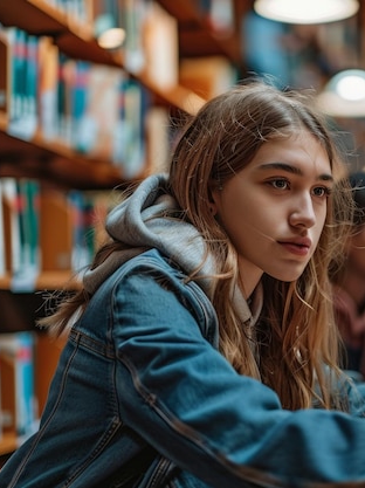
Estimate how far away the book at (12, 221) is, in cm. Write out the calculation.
Opposite edges: (9, 177), (14, 273)
Real size ~ 23.9 cm
Size in pixels = sqrt((14 - 9)**2 + (273 - 177)**2) = 96 px
Focal length ~ 890 px
Distance from the camera = focal length * real size / size in pixels = 890 * 23.9 / 96 = 221.6 cm
